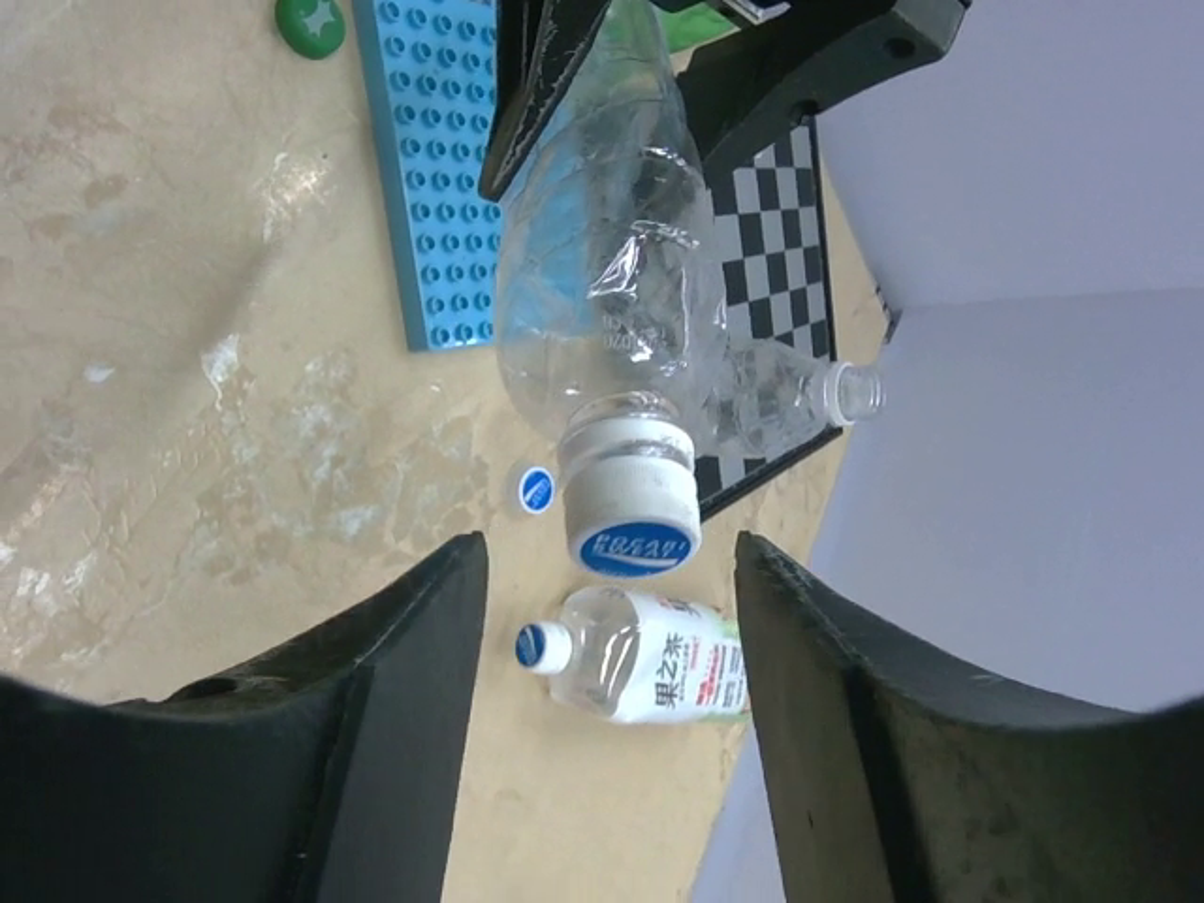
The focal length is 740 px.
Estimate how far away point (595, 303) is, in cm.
16.7
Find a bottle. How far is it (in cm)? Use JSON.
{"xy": [629, 657], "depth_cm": 45.1}
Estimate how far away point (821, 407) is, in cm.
36.4
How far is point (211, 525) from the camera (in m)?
0.328
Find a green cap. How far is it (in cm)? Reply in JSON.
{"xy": [311, 42], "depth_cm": 34.0}
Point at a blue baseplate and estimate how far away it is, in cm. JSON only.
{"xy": [424, 47], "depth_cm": 37.6}
